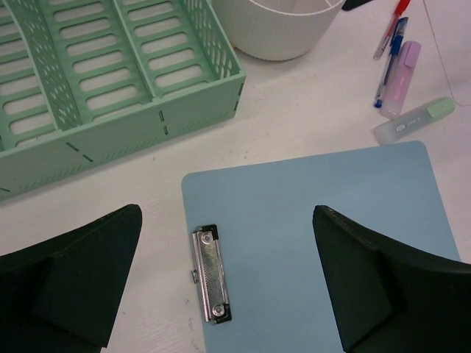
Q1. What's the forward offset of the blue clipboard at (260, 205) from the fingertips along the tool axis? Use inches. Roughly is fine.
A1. 4 in

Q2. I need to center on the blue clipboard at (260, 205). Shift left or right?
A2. right

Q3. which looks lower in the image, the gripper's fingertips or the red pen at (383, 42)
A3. the gripper's fingertips

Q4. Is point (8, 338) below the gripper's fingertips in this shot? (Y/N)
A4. Y

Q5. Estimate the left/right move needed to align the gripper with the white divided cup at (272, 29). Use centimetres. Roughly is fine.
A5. 4 cm right

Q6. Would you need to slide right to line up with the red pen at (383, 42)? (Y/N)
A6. Y

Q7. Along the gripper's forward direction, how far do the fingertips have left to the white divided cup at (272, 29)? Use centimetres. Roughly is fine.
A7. 22 cm

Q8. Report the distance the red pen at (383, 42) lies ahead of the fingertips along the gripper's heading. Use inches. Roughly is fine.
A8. 12 in

